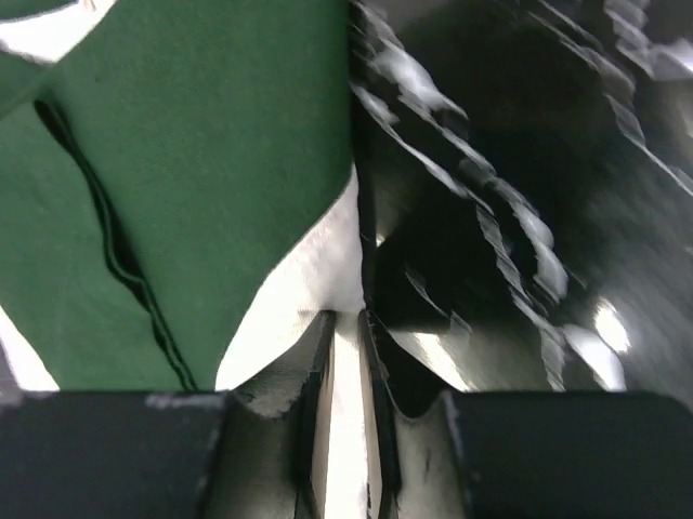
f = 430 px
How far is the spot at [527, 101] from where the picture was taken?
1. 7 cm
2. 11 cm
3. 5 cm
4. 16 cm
2. 11 cm
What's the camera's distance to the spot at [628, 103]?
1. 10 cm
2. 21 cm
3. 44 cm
1. 10 cm
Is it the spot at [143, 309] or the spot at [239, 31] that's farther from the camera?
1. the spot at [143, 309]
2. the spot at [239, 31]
1. the spot at [143, 309]
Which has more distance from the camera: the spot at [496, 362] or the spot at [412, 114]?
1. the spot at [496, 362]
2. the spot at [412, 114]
1. the spot at [496, 362]
